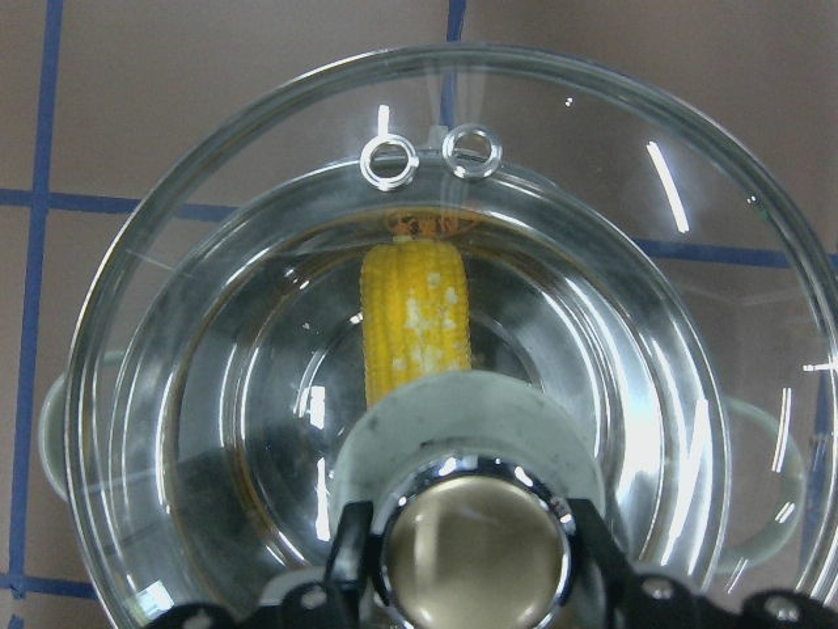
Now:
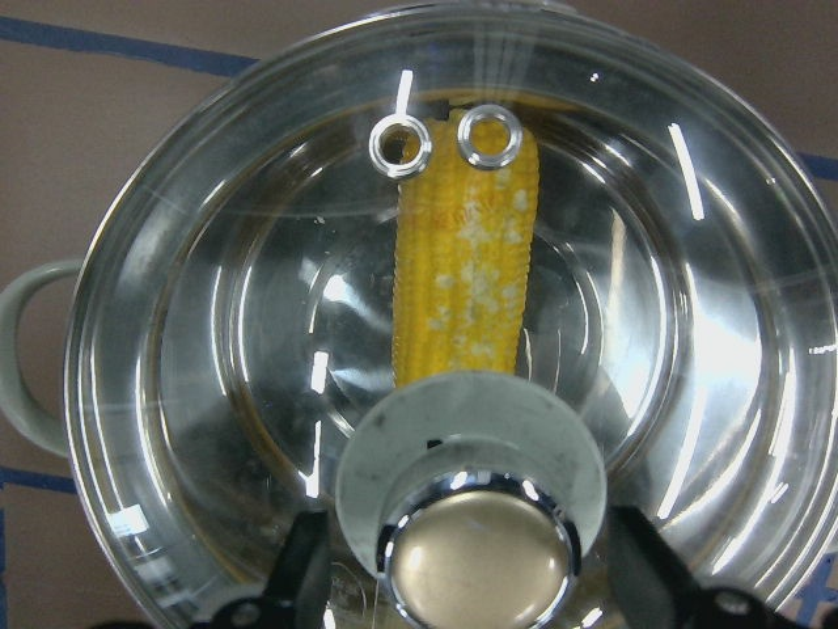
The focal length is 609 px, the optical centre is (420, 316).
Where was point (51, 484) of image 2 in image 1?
[69, 592]
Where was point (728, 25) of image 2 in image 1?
[618, 161]
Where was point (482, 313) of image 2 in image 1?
hidden
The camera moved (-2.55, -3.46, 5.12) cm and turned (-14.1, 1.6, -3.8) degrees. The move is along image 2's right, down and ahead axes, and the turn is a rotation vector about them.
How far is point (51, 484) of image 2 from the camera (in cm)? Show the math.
In image 1: (69, 592)
Lens distortion: small
Without the rotation = (69, 592) rotated by (14.1, -1.6, 3.8) degrees = (60, 407)
Parallax in y = 407 - 484 = -77 px
Pixels from centre = 407 - 316 = 91 px
Depth = (focal length × move down - pixels from centre × move ahead) / parallax = (609 × (-3.46) - 91 × 5.12) / (-77) = (-2107.14 - 465.92) / (-77) = -2573.06 / (-77) = 33.4 cm
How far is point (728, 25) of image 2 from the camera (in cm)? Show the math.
In image 1: (618, 161)
Lens distortion: small
Without the rotation = (618, 161) rotated by (14.1, -1.6, 3.8) degrees = (634, 4)
Parallax in x = 634 - 728 = -94 px
Pixels from centre = 634 - 420 = 214 px
Depth = (focal length × move right - pixels from centre × move ahead) / parallax = (609 × (-2.55) - 214 × 5.12) / (-94) = (-1552.95 - 1095.68) / (-94) = -2648.63 / (-94) = 28.2 cm
